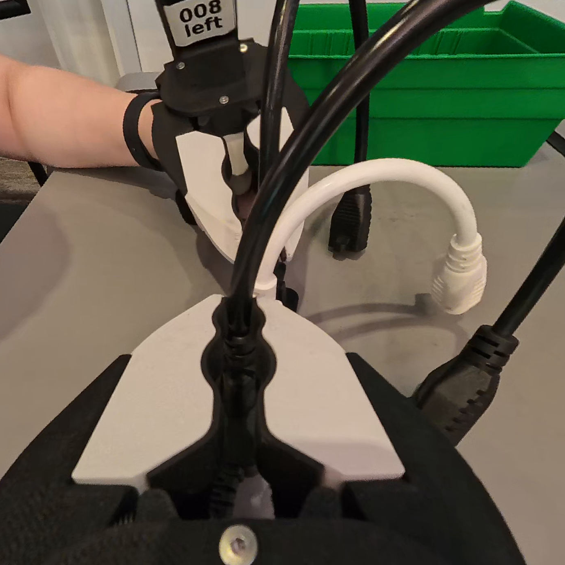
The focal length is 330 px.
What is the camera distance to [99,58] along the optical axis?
2.228 m

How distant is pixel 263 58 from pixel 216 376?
0.202 m

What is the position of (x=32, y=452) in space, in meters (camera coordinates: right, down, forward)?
(-0.052, 0.036, 0.059)

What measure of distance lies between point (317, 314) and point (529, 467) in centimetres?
14.3

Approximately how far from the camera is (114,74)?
90.65 inches

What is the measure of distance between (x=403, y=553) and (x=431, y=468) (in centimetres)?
2.1

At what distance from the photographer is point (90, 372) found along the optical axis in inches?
7.67

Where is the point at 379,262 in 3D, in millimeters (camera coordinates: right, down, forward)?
(78, -14, 287)

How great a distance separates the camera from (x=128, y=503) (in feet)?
0.177

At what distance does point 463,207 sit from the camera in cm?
15.9

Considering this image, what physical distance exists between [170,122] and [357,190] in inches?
5.53

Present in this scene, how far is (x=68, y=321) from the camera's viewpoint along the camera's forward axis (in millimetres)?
221

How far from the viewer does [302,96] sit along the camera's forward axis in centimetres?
21.0

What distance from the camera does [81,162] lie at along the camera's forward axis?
34.6 centimetres

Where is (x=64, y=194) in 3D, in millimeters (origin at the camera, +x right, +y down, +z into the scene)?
(-228, -90, 329)

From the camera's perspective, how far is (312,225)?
0.317m
